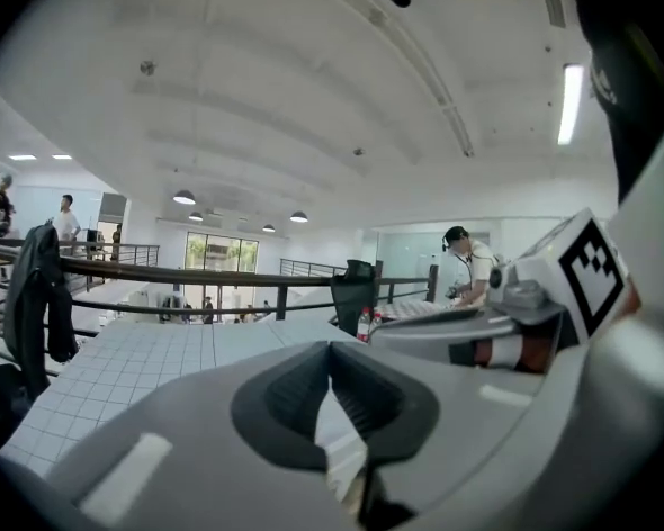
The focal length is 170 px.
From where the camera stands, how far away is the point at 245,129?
2.388 m

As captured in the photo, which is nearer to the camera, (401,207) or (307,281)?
(307,281)

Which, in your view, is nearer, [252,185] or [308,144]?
[308,144]

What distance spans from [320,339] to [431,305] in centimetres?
165.1

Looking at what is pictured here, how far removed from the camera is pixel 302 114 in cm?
216.2

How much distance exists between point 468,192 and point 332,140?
2.718 metres

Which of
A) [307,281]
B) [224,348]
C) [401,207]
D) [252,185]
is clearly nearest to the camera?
[224,348]

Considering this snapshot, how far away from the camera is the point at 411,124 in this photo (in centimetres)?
215.5

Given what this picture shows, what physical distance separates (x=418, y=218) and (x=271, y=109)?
10.881 ft

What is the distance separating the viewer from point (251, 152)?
10.071 ft

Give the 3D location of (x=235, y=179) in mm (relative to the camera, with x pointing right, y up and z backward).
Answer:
(-2584, 2315, -3853)

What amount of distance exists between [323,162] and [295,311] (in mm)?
3618

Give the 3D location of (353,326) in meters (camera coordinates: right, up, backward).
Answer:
(0.160, -0.445, -1.192)

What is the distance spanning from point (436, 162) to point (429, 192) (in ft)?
2.268

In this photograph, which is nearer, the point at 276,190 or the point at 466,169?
the point at 466,169

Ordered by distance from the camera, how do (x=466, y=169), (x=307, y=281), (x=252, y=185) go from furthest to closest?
(x=252, y=185) > (x=466, y=169) > (x=307, y=281)

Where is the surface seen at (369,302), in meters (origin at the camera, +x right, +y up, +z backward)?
(0.311, -0.303, -1.376)

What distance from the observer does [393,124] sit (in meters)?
2.234

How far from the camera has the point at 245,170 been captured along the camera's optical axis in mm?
3630

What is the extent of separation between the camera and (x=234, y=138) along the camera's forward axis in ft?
8.436

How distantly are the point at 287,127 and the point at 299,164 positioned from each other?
1.178 meters

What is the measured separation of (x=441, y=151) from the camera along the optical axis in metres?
2.618

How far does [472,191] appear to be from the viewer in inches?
94.34
